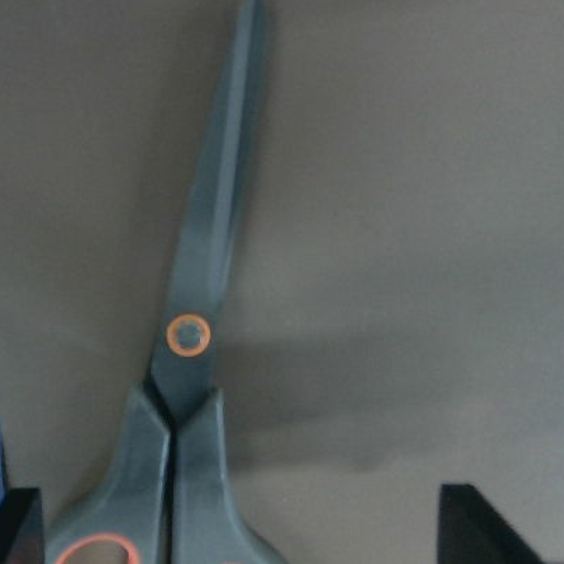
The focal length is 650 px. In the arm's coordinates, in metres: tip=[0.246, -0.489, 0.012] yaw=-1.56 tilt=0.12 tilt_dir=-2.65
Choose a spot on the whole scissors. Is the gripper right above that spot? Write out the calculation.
Whole scissors: pixel (168, 473)
Where the gripper would land: (232, 486)
Gap right in the image ~ -0.016 m
Gap up in the image ~ 0.001 m
Image right, in the arm's axes = (cos(yaw), sin(yaw)) = (cos(-1.56), sin(-1.56)) = (0.011, -1.000)
Image up, in the arm's axes = (-sin(yaw), cos(yaw)) = (1.000, 0.011)
Move = gap right * image right + gap up * image up = -0.016 * (0.011, -1.000) + 0.001 * (1.000, 0.011) = (0.001, 0.016) m
Goal = tip + move = (0.246, -0.489) + (0.001, 0.016) = (0.247, -0.473) m
Distance to move = sqrt(0.001**2 + 0.016**2) = 0.016 m
Lined up (within 0.02 m)? 0.016 < 0.02, so yes
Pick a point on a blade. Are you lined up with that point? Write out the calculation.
Blade: pixel (199, 277)
Where the gripper would land: (232, 486)
Gap right in the image ~ -0.008 m
Gap up in the image ~ 0.054 m
Image right, in the arm's axes = (cos(yaw), sin(yaw)) = (cos(-1.56), sin(-1.56)) = (0.011, -1.000)
Image up, in the arm's axes = (-sin(yaw), cos(yaw)) = (1.000, 0.011)
Move = gap right * image right + gap up * image up = -0.008 * (0.011, -1.000) + 0.054 * (1.000, 0.011) = (0.054, 0.009) m
Goal = tip + move = (0.246, -0.489) + (0.054, 0.009) = (0.300, -0.480) m
Distance to move = sqrt(0.054**2 + 0.009**2) = 0.055 m
Lined up (within 0.02 m)? 0.055 >= 0.02, so no
